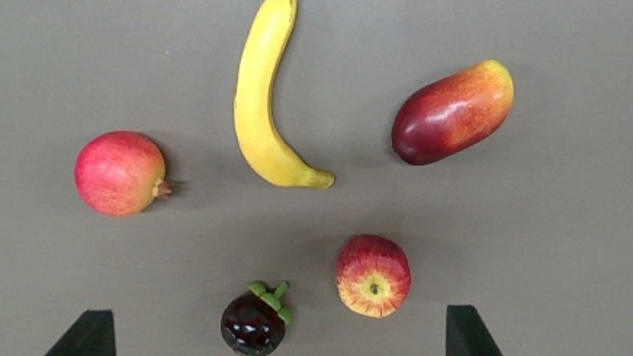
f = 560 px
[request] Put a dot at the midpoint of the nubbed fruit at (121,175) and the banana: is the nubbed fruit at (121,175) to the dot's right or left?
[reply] left
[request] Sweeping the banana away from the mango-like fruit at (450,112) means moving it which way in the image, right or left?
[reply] left
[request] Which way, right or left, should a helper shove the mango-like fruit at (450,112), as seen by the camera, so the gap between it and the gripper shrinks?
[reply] left
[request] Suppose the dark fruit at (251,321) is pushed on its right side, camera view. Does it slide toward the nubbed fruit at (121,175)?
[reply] yes
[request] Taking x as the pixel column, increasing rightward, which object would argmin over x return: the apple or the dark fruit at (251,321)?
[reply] the dark fruit
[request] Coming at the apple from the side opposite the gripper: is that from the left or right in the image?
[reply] right
